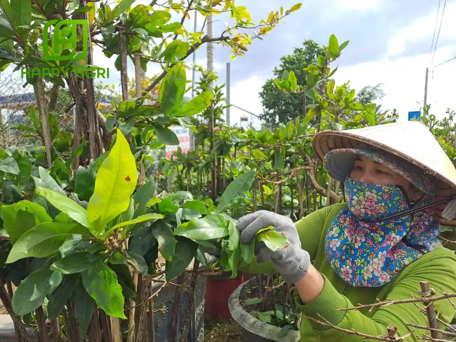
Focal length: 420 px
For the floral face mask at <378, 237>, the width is 29 cm.
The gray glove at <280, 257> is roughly 10 cm across.
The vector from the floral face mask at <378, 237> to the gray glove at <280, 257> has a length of 36 cm.
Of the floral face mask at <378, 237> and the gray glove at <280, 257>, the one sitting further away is the floral face mask.
